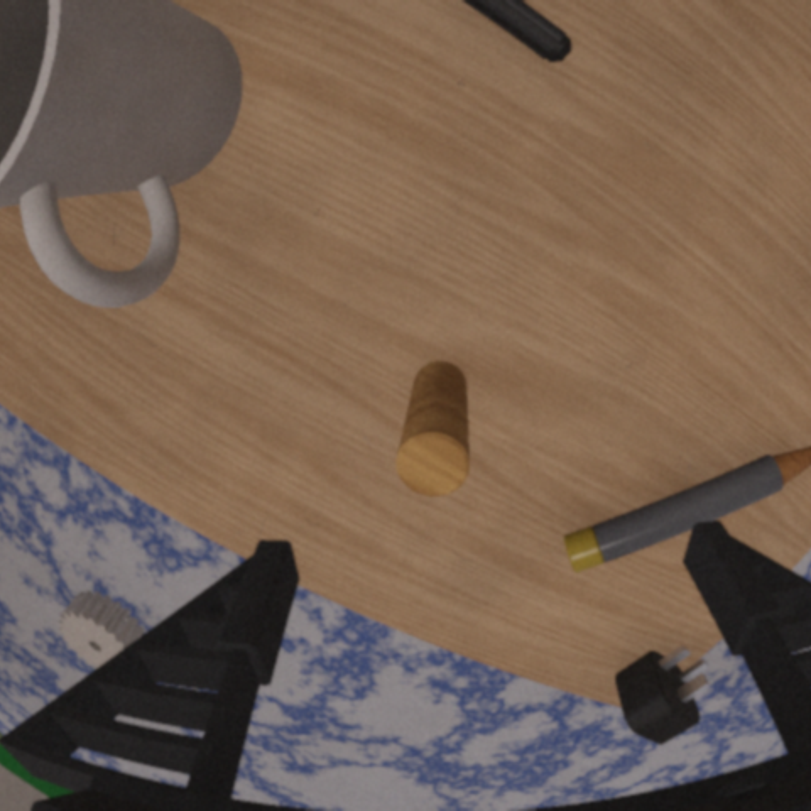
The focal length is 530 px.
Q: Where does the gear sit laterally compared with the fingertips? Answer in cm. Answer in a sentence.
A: Lining my fingers up with the gear takes a sideways move of 20.7 cm to the left.
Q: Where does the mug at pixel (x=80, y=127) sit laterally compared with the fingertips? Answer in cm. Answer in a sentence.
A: Lining my fingers up with the mug at pixel (x=80, y=127) takes a sideways move of 9.0 cm to the left.
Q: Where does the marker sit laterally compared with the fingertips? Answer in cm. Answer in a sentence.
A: Lining my fingers up with the marker takes a sideways move of 9.3 cm to the right.
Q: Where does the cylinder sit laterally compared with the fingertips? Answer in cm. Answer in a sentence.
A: Lining my fingers up with the cylinder takes a sideways move of 1.1 cm to the left.
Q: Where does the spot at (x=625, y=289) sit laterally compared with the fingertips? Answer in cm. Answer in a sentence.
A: Lining my fingers up with the spot at (x=625, y=289) takes a sideways move of 5.8 cm to the right.
